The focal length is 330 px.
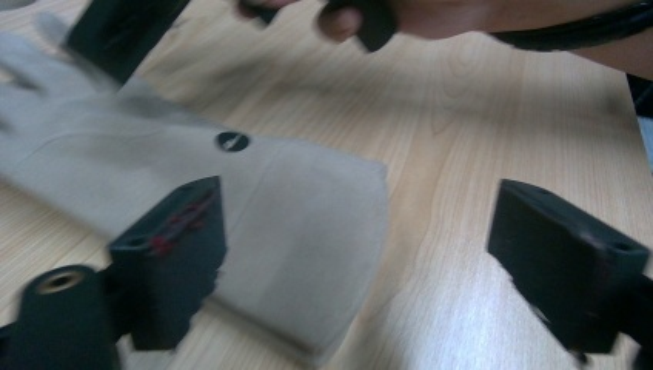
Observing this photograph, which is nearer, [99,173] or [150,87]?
[99,173]

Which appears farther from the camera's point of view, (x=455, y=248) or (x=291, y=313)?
(x=455, y=248)

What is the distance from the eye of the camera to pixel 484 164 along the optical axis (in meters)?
0.195

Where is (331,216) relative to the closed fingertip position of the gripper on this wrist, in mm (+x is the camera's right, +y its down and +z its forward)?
(-7, 9, 52)

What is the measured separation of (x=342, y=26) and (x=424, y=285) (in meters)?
0.128

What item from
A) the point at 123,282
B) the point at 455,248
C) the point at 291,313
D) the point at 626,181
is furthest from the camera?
the point at 626,181

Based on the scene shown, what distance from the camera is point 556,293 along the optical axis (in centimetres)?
7.3

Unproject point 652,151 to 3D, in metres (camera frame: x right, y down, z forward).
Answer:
(0.210, -0.021, 0.213)

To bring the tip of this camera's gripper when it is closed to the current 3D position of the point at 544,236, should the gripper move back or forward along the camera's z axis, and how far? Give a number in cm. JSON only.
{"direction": "back", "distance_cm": 3.7}

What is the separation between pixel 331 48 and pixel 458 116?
116 mm

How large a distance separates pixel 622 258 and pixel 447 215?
10.9cm

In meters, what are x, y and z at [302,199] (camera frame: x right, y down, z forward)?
(-0.011, 0.008, 0.171)

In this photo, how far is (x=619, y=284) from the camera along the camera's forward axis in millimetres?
63

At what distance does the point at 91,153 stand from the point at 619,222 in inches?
11.13

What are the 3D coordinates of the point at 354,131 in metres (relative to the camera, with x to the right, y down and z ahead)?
(0.019, -0.033, 0.207)

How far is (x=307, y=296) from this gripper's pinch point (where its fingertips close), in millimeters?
50

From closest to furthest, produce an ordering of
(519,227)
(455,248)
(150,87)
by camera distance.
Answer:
(519,227), (455,248), (150,87)

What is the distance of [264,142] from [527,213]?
14.3 cm

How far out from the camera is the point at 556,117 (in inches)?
9.03

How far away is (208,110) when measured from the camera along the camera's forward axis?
21.2 cm

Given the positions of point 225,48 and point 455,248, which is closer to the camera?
point 455,248

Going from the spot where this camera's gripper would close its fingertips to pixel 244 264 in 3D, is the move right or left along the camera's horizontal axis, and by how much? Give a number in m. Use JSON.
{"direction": "left", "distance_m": 0.046}

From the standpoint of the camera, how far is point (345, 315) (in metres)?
0.133

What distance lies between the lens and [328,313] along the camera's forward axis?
0.438 feet

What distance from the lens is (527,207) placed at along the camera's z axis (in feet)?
0.264

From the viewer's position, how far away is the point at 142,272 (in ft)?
0.199
